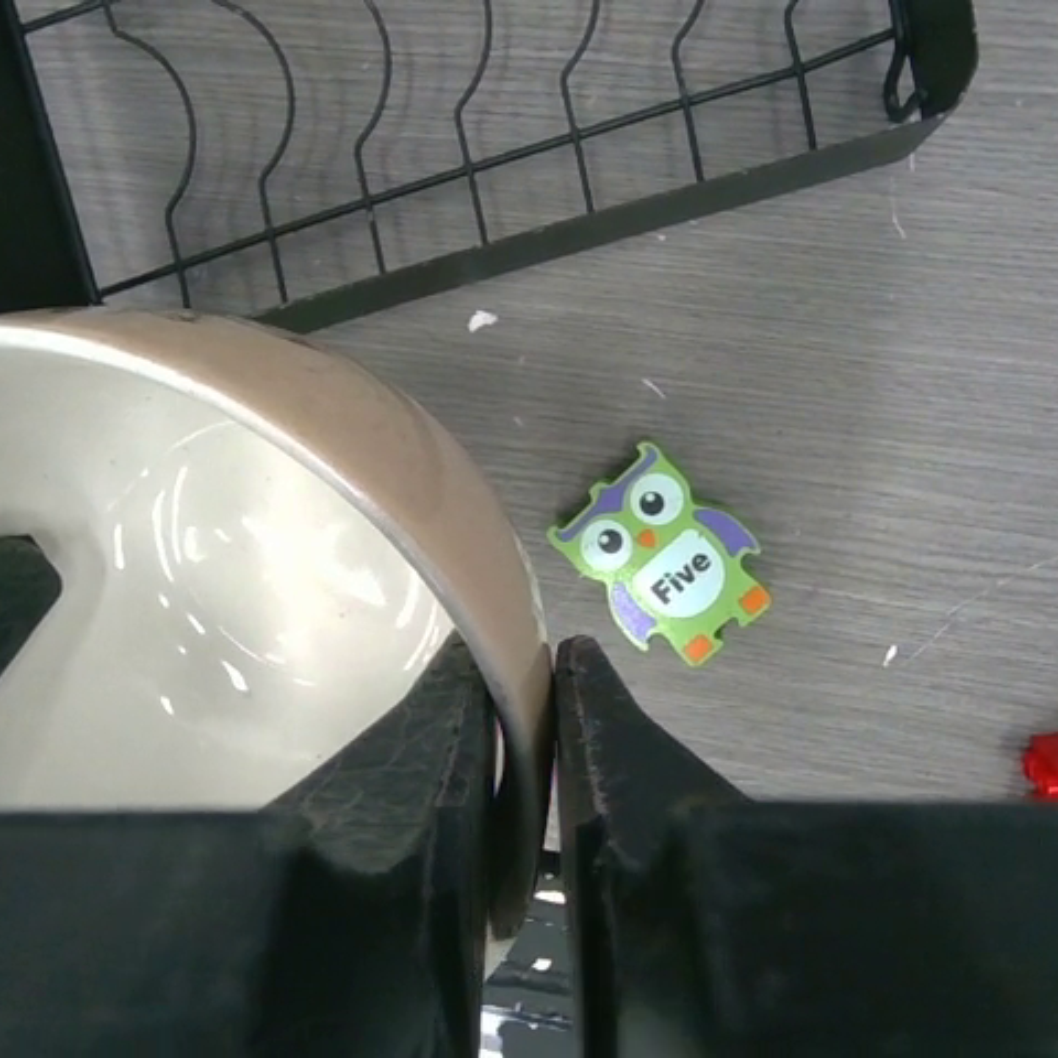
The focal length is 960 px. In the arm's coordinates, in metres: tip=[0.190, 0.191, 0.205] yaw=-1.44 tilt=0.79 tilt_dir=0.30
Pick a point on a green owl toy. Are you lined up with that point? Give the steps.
Green owl toy: at (657, 545)
Where the gripper would land if lowered vertically: (621, 542)
Offset right in the picture: about 0.012 m
Offset up in the picture: about -0.001 m
Picture right, in the arm's axes = (cos(yaw), sin(yaw)) = (cos(-1.44), sin(-1.44)) = (0.130, -0.991)
Picture up, in the arm's axes = (-sin(yaw), cos(yaw)) = (0.991, 0.130)
Move = offset right * picture right + offset up * picture up = 0.012 * (0.130, -0.991) + (-0.001) * (0.991, 0.130) = (0.001, -0.012) m
New position = tip + move = (0.190, 0.191) + (0.001, -0.012) = (0.191, 0.179) m
Length of the move = sqrt(0.001^2 + (-0.012)^2) = 0.012 m
Lined up (within 0.02 m)? 0.012 < 0.02, so yes
